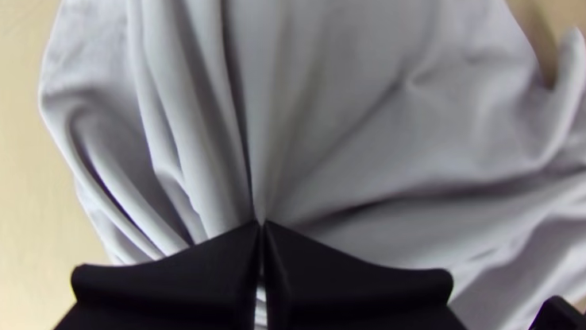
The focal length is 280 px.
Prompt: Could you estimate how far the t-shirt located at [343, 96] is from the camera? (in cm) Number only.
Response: 12.7

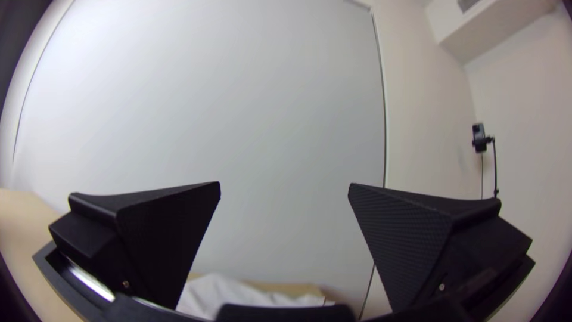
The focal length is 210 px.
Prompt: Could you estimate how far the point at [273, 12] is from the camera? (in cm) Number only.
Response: 69.3

